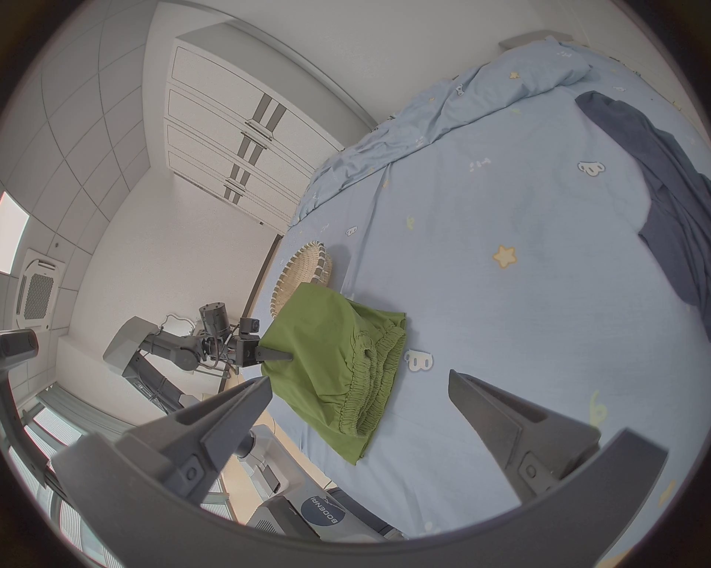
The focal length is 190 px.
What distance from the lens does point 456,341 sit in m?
0.24

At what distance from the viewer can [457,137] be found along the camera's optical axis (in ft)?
1.33

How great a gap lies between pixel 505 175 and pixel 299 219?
3.578ft

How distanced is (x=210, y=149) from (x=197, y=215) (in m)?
1.83

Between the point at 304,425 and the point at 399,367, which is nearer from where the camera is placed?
the point at 399,367

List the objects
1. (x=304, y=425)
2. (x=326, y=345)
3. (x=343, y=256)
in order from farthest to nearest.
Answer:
(x=343, y=256) → (x=304, y=425) → (x=326, y=345)

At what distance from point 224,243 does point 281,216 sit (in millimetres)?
1568

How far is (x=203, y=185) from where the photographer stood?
5.675 feet

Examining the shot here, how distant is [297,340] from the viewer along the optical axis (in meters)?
0.33

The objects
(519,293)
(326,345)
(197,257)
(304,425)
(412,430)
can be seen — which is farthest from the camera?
(197,257)

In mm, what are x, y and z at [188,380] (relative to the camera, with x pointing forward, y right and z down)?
(2333, -2746, 1579)

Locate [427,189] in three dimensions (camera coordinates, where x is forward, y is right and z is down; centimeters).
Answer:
(41.5, 17.4, -22.7)

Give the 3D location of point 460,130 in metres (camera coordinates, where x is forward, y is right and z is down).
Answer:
(0.410, 0.302, -0.438)

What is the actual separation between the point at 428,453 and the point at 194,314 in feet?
11.75

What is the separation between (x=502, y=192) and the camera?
0.876 ft

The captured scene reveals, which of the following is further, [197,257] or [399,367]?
[197,257]

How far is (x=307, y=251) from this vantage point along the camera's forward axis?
2.130 feet

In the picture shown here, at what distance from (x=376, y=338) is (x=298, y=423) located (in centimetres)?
31.6

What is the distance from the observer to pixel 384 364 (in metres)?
0.28

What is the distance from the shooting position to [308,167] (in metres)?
1.35

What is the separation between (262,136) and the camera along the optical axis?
1113 mm

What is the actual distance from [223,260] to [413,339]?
345.7 centimetres

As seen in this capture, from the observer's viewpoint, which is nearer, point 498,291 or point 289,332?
point 498,291
